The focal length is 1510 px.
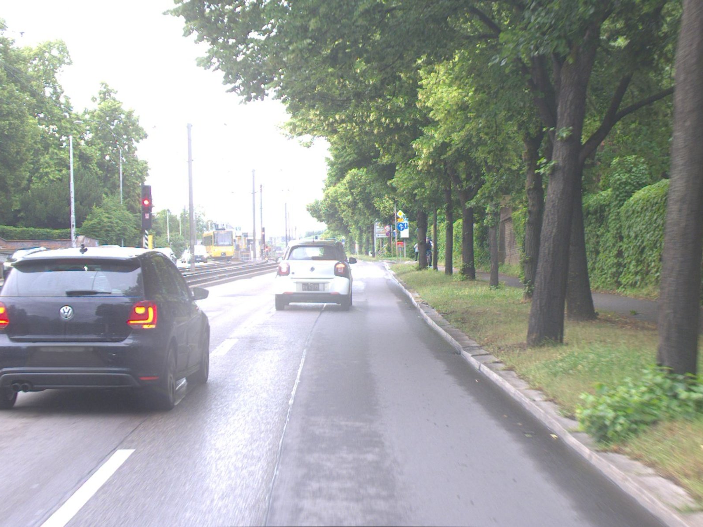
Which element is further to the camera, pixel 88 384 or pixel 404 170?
pixel 404 170

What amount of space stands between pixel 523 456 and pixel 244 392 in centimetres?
474

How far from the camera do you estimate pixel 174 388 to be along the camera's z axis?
12.6 metres

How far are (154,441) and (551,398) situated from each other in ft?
12.9

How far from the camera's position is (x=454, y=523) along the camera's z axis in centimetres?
825

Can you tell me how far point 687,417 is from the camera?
10306 mm

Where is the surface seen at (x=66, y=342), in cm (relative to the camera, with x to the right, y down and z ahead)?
(-226, 62, 1193)

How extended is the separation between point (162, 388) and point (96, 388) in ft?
1.73

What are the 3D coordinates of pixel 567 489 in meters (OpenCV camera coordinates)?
(1.35, 1.41, 9.44)

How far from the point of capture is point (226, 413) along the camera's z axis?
1302cm

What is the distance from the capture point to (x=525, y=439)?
11.8 meters

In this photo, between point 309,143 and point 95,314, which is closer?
point 95,314

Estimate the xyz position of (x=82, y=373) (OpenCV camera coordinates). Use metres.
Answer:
(-2.13, 0.86, 11.94)

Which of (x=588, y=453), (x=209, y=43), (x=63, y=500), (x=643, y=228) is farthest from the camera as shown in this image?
(x=643, y=228)

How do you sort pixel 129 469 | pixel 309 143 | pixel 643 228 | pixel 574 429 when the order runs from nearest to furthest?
pixel 129 469
pixel 574 429
pixel 643 228
pixel 309 143

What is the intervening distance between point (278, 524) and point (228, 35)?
53.0ft

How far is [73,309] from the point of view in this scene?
12.0 metres

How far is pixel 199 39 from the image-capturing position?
22183 mm

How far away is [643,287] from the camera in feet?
121

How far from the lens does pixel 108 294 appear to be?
12088 mm

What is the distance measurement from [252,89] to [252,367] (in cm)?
848

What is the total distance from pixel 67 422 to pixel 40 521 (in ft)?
14.3

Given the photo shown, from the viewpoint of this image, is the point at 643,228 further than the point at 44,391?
Yes
